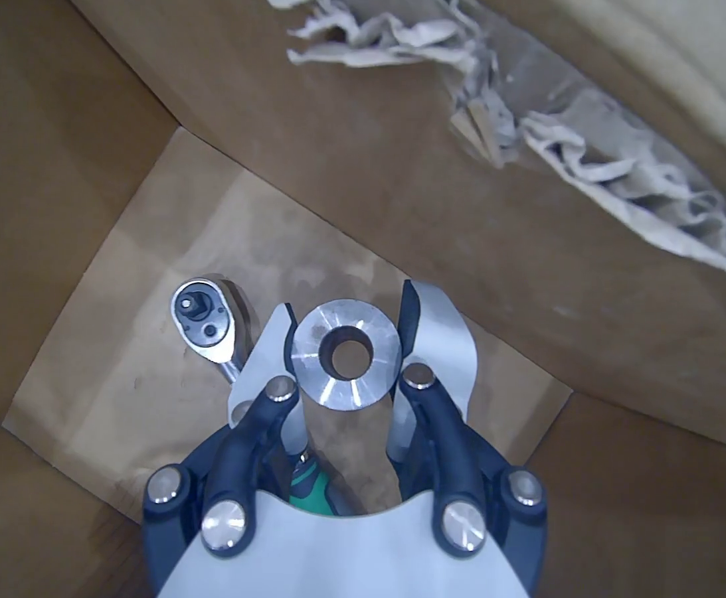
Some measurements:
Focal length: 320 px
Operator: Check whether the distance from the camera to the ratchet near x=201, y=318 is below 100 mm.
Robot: no
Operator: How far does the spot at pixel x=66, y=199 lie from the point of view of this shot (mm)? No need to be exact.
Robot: approx. 141 mm
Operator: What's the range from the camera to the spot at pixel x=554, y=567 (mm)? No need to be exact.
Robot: approx. 148 mm
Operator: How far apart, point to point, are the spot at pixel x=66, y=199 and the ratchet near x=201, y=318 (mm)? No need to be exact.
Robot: approx. 83 mm
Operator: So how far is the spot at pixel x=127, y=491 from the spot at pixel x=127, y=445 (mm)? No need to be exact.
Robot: approx. 28 mm
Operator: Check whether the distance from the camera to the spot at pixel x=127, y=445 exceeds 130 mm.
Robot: yes
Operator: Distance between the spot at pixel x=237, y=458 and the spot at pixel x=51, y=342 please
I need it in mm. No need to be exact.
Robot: approx. 192 mm
